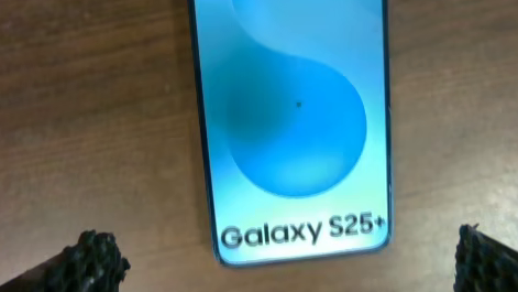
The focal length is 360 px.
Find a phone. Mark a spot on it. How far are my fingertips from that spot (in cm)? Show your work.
Where the fingertips would meet: pixel (287, 251), depth ≈ 9.5 cm
Phone: pixel (288, 30), depth ≈ 13.8 cm
Forward = object depth - fingertip depth = 13.8 - 9.5 = 4.3 cm
Right of the fingertips ≈ 0.0 cm
Down from the fingertips ≈ -7.0 cm
Total distance = √(forward² + right² + down²) = √(4.3² + 0.0² + (-7.0)²) = 8.2 cm
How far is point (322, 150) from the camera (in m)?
0.14
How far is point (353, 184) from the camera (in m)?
0.15
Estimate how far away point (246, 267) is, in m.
0.15
